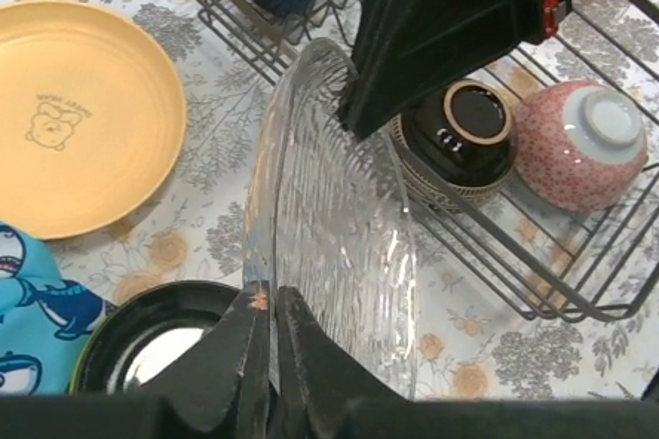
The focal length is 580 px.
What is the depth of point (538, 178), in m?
0.472
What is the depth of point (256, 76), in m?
0.499
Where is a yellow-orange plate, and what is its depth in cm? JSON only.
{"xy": [46, 107], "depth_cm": 45.0}
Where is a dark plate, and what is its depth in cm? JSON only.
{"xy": [165, 319], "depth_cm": 39.6}
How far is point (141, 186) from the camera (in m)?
0.433
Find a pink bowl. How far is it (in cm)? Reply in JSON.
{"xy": [581, 132], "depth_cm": 44.8}
